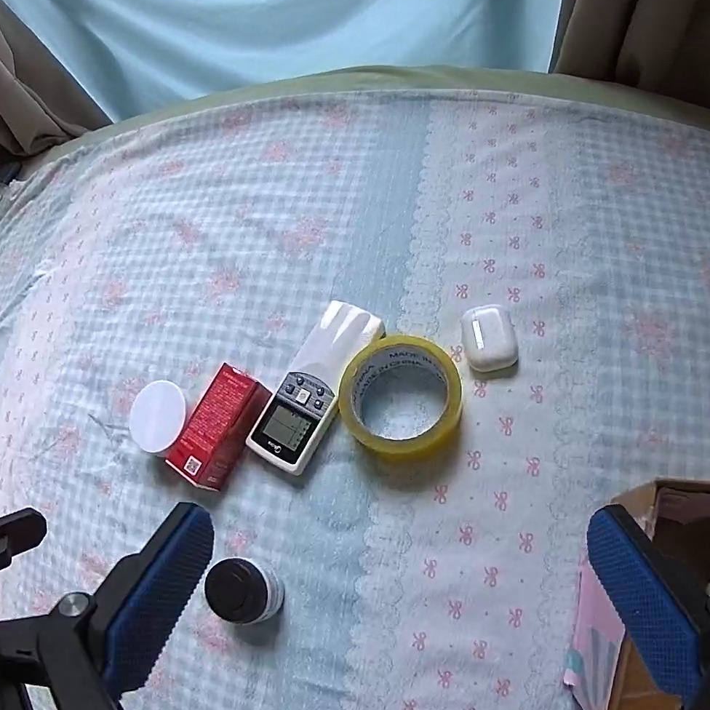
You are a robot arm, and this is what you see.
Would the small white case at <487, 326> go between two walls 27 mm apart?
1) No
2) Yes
1) No
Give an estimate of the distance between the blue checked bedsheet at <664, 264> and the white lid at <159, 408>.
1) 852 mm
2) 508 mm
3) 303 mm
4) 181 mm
2) 508 mm
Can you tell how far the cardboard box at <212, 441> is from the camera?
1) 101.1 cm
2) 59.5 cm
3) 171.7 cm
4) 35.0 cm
4) 35.0 cm
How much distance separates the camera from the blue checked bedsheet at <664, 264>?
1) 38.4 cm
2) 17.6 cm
1) 38.4 cm
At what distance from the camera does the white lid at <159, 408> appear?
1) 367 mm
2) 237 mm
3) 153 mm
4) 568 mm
1) 367 mm
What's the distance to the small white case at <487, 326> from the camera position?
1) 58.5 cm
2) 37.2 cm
2) 37.2 cm
